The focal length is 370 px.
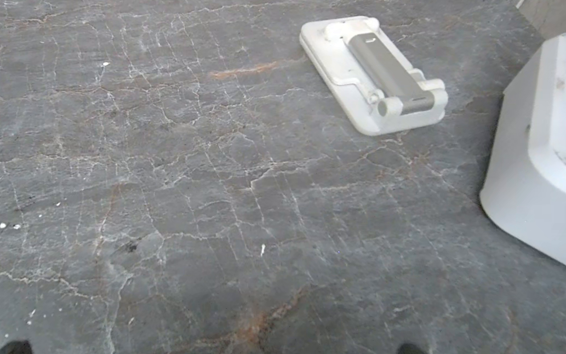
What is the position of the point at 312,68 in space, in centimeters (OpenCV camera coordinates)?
(1.9, -7.7, 28.0)

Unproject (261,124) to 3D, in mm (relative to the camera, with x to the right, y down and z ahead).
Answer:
(-16, -32, 239)

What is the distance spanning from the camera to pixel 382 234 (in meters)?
0.209

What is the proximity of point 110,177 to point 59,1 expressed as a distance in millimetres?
191

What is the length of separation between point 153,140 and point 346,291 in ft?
0.434

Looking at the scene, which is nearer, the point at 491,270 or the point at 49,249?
the point at 49,249

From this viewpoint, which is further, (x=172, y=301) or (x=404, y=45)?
(x=404, y=45)

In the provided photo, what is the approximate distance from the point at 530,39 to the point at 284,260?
30.9 cm

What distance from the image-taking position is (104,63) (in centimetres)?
24.6

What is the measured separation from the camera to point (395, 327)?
0.601 feet

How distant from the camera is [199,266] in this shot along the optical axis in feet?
0.587

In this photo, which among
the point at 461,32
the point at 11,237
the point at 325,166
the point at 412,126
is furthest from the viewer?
the point at 461,32

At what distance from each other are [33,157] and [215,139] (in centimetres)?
10.8

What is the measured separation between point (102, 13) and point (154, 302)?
23.5cm

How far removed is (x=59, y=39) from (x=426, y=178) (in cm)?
27.4

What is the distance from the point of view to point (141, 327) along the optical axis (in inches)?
6.23

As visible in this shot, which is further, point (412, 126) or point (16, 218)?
point (412, 126)

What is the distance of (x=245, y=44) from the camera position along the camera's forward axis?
0.286m

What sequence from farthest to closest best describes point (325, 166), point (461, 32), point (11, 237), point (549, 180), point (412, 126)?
point (461, 32) > point (412, 126) > point (325, 166) > point (549, 180) > point (11, 237)

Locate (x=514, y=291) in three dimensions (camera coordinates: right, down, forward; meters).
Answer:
(0.108, 0.051, 0.206)

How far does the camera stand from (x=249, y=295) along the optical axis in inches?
6.95

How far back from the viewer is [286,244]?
19.5 cm

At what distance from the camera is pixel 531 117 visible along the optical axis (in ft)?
0.719
